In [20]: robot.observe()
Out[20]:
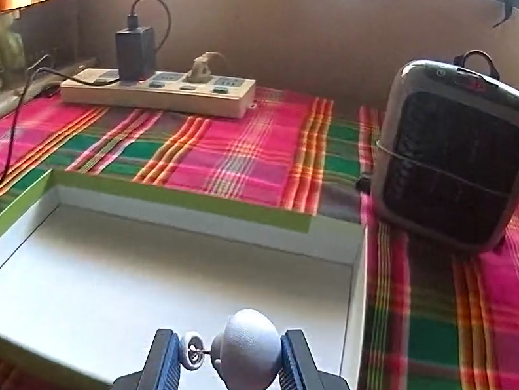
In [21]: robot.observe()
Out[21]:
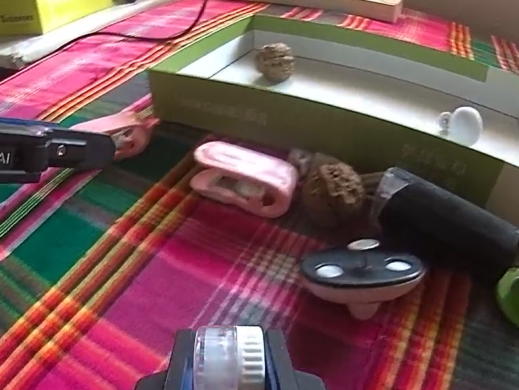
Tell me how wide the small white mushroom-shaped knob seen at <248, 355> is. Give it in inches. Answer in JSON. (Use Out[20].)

{"value_in": 0.8}

